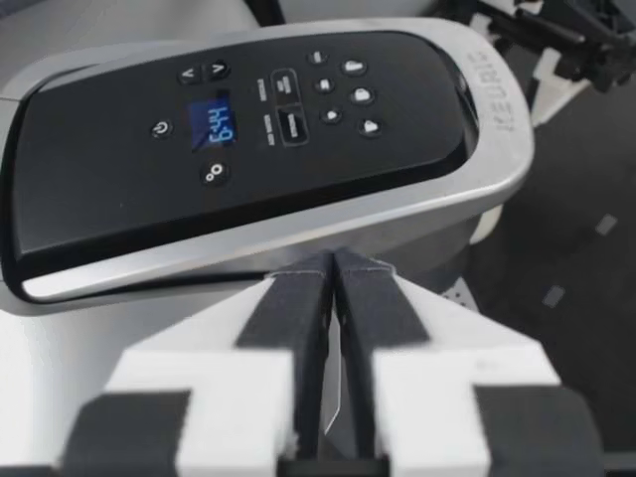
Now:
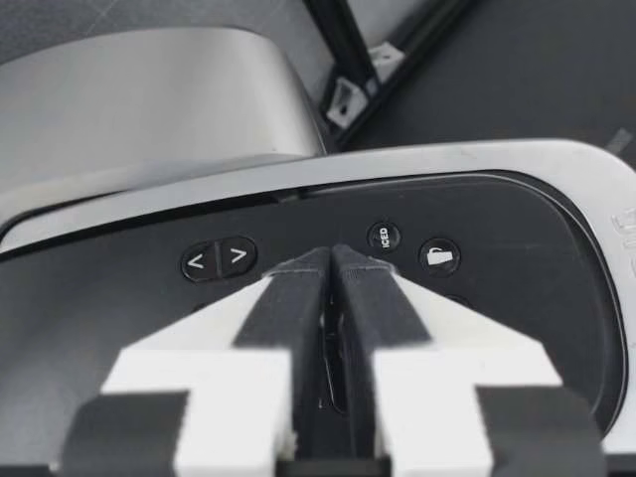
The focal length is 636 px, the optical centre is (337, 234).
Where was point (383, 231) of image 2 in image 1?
[316, 53]
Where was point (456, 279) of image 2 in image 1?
[365, 78]
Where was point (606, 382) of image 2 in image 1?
[465, 135]
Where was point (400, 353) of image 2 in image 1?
on the gripper
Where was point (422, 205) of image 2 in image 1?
[343, 42]
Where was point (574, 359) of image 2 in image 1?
[443, 118]
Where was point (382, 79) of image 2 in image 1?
hidden
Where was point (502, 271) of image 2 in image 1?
[395, 74]
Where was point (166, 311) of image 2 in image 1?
[164, 102]
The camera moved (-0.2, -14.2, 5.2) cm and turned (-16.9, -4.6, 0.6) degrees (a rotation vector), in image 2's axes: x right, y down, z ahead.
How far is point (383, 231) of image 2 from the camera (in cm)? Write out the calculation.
Match in image 1: (316, 53)
Lens distortion: small
Corrected for the turn = (316, 53) rotated by (16.9, 4.6, -0.6) degrees = (365, -176)
Shift in y = -176 - 231 = -407 px
Pixels from centre = -176 - 234 = -410 px
Depth = (focal length * move down - pixels from centre * move ahead) / shift = (636 * (-14.2) - (-410) * 5.2) / (-407) = (-9031.2 - (-2132)) / (-407) = -6899.2 / (-407) = 17.0 cm
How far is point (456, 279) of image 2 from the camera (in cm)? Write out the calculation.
Match in image 1: (365, 78)
Lens distortion: small
Corrected for the turn = (365, 78) rotated by (16.9, 4.6, -0.6) degrees = (421, -146)
Shift in y = -146 - 279 = -425 px
Pixels from centre = -146 - 234 = -380 px
Depth = (focal length * move down - pixels from centre * move ahead) / shift = (636 * (-14.2) - (-380) * 5.2) / (-425) = (-9031.2 - (-1976)) / (-425) = -7055.2 / (-425) = 16.6 cm
